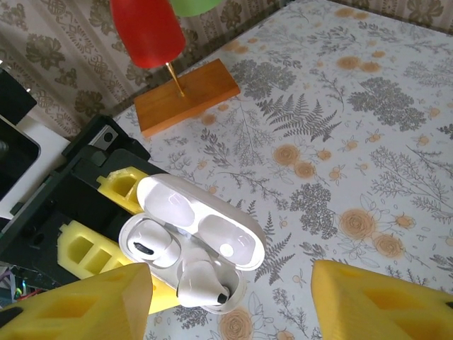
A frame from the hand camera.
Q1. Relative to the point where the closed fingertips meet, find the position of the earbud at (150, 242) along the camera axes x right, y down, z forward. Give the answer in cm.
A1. (-3.3, -0.6, 1.7)

